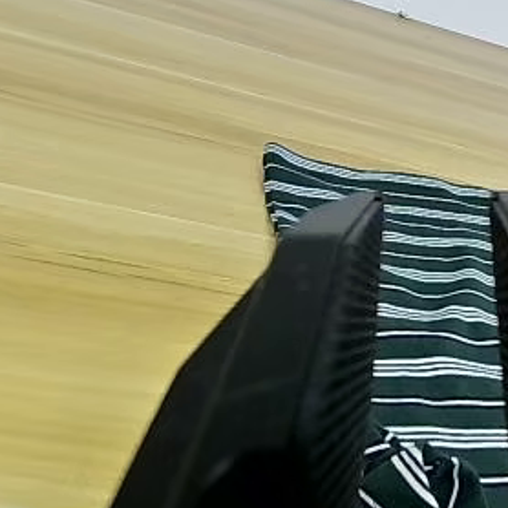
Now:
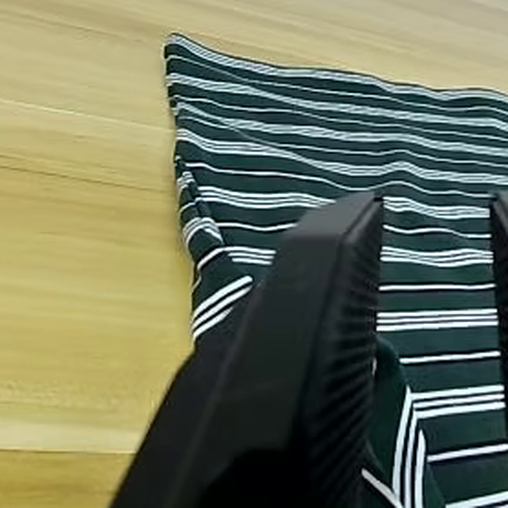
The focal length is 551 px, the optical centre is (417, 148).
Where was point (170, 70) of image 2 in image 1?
[268, 177]
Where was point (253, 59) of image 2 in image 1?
[335, 163]
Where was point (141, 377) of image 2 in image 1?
hidden
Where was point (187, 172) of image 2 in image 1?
hidden
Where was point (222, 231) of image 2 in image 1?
hidden
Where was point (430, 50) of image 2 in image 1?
[488, 147]
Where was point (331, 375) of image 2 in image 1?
on the gripper
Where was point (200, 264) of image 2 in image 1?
hidden
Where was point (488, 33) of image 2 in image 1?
out of view
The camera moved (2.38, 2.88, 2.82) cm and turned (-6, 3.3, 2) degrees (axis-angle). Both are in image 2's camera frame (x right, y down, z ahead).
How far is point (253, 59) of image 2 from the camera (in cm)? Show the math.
Match in image 1: (335, 163)
Lens distortion: small
Corrected for the turn = (335, 163) rotated by (6, -3.3, -2) degrees = (302, 109)
Shift in y = 109 - 59 = 50 px
Pixels from centre = 109 - 148 = -39 px
Depth = (focal length * move down - pixels from centre * move ahead) / shift = (551 * 2.88 - (-39) * 2.82) / 50 = (1586.88 - (-109.98)) / 50 = 1696.86 / 50 = 33.9 cm
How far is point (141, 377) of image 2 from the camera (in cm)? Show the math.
Match in image 1: hidden, so can't triangulate
Estimated depth ~ 16.8 cm
